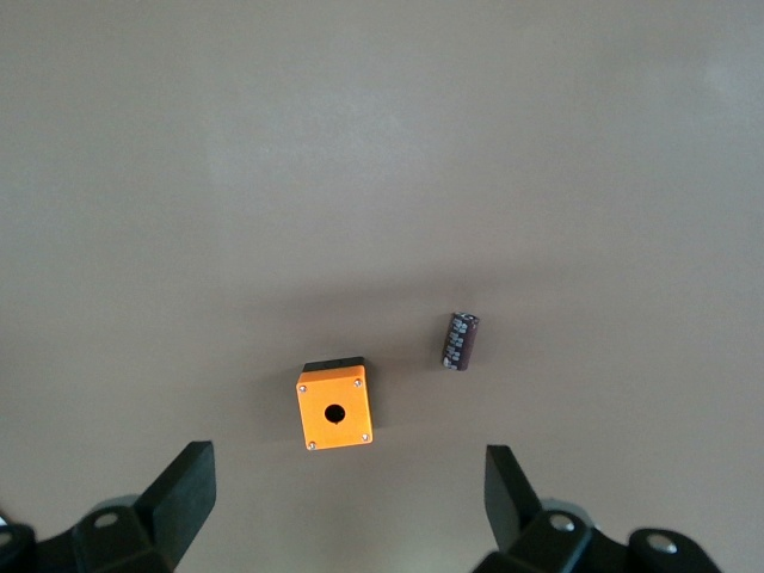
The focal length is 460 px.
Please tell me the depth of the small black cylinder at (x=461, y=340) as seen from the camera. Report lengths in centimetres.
Approximately 51.9 centimetres.
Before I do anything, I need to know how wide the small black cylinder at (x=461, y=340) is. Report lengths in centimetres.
Approximately 3.2 centimetres.
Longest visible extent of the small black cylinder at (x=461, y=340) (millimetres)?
Approximately 67 millimetres.
